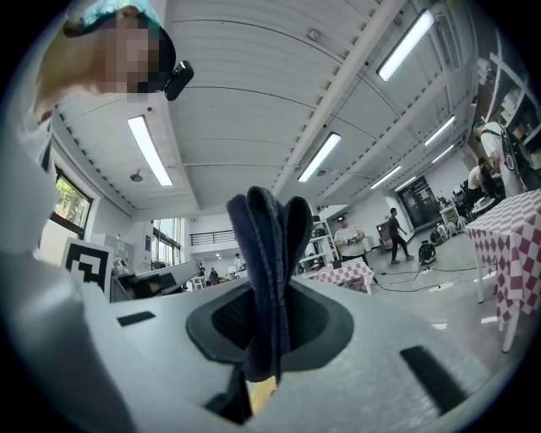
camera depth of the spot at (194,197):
253.0 cm
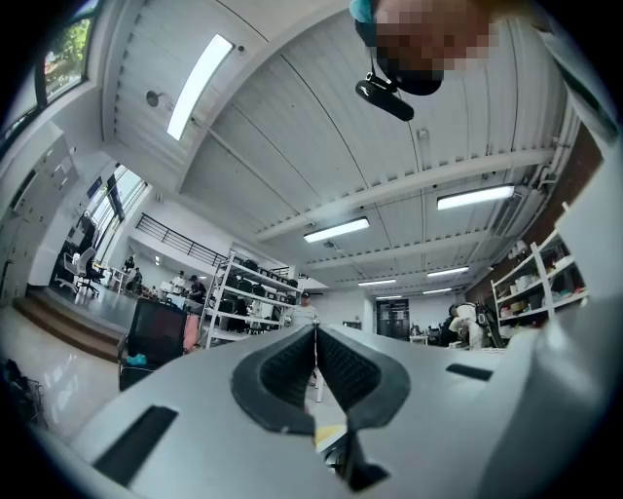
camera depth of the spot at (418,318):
544.2 cm
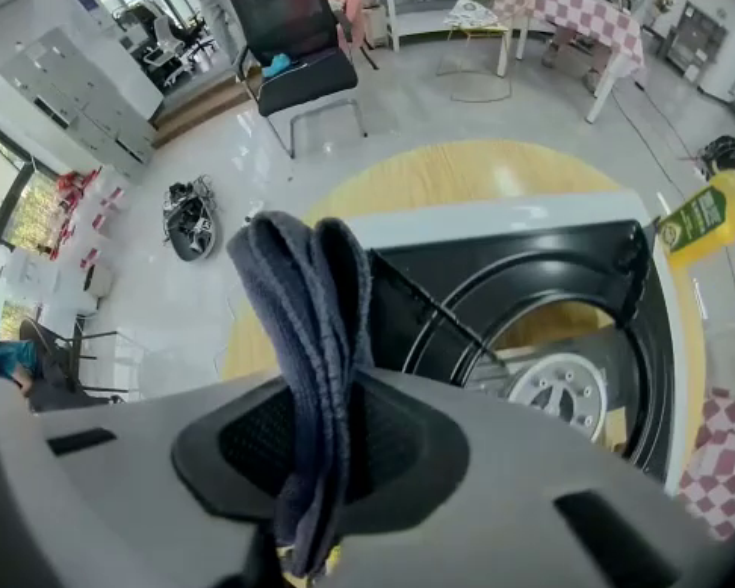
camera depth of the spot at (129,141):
120.4 cm
